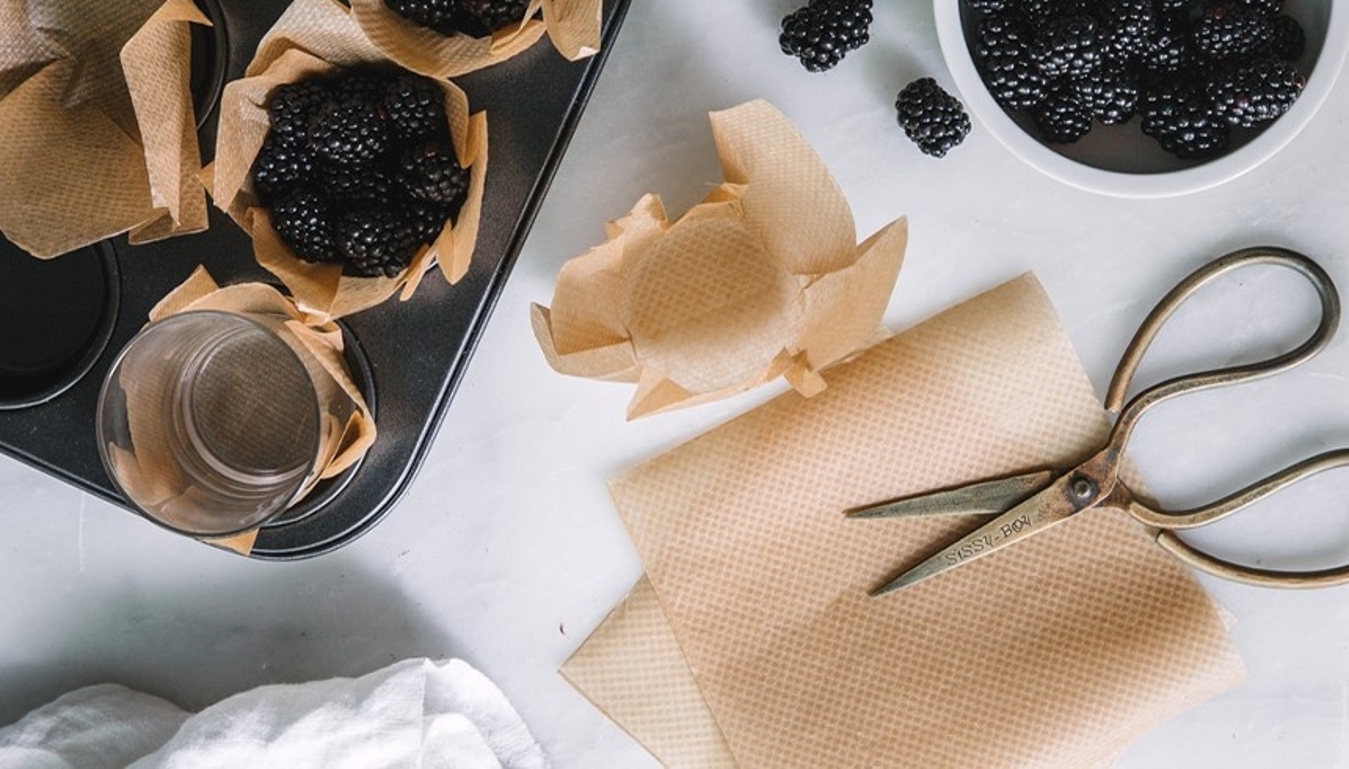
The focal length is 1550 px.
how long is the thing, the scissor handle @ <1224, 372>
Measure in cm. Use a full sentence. Measured along its longest side, the scissor handle @ <1224, 372> is about 7.4 cm.
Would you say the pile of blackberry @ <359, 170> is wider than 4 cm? Yep.
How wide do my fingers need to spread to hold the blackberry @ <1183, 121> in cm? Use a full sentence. The true width of the blackberry @ <1183, 121> is 1.8 cm.
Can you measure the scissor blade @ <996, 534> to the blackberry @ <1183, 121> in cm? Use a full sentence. The actual distance between the scissor blade @ <996, 534> and the blackberry @ <1183, 121> is close to 12.8 cm.
